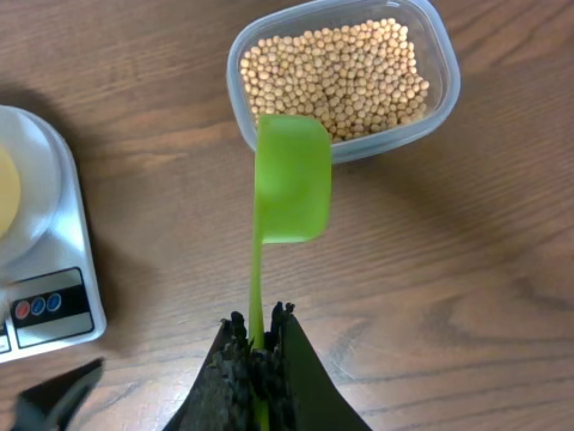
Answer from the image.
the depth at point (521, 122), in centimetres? 35.7 cm
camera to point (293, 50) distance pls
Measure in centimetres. 30.3 cm
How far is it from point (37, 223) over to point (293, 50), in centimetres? 24.7 cm
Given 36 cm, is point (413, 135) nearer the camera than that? yes
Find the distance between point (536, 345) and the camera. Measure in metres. 0.331 m
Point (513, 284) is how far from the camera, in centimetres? 33.7 cm
